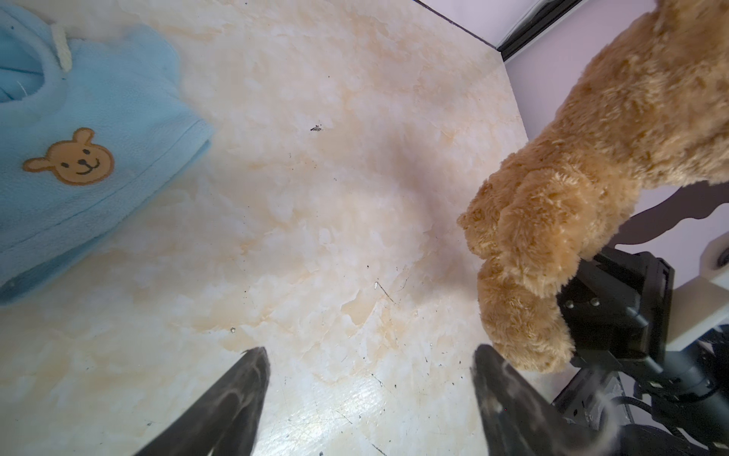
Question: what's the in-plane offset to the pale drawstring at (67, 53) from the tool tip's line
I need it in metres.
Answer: left by 0.193 and up by 0.103

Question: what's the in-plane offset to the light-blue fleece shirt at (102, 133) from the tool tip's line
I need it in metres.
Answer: left by 0.184 and up by 0.057

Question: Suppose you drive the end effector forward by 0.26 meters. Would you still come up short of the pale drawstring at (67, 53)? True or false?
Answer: false

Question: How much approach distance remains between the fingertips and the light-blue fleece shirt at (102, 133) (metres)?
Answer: 0.124

